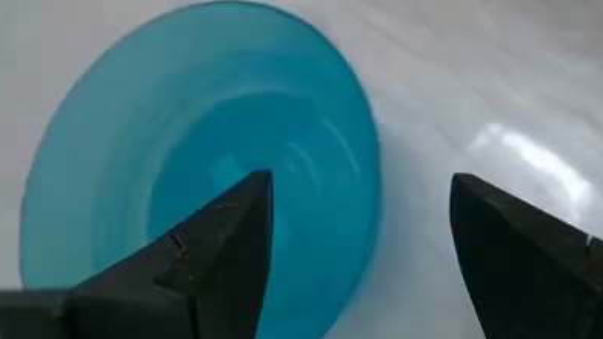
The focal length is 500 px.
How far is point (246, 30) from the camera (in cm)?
17.6
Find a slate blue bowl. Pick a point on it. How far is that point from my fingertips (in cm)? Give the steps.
Where the fingertips would meet: pixel (368, 194), depth ≈ 10.9 cm
Slate blue bowl: pixel (222, 96), depth ≈ 18.7 cm
Forward = object depth - fingertip depth = 18.7 - 10.9 = 7.8 cm
Right of the fingertips ≈ -4.7 cm
Down from the fingertips ≈ -2.3 cm
Total distance = √(forward² + right² + down²) = √(7.8² + (-4.7)² + (-2.3)²) = 9.4 cm
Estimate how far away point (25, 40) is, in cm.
27.2
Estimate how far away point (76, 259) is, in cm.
16.4
